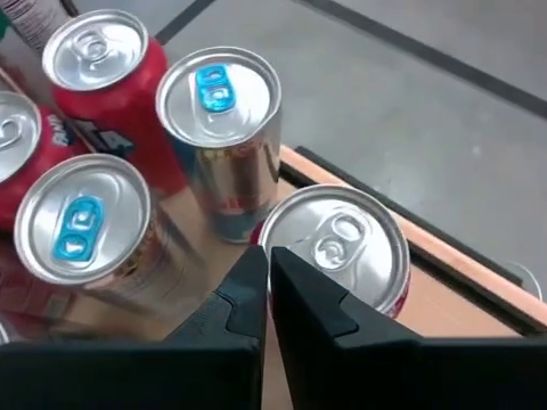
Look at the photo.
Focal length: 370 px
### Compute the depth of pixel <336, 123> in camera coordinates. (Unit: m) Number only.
1.393

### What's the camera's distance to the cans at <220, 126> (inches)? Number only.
5.8

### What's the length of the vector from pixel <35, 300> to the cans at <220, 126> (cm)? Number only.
16.3

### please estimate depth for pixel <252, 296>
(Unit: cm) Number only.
7.3

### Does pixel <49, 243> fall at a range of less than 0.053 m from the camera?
no

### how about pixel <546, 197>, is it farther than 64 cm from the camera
yes

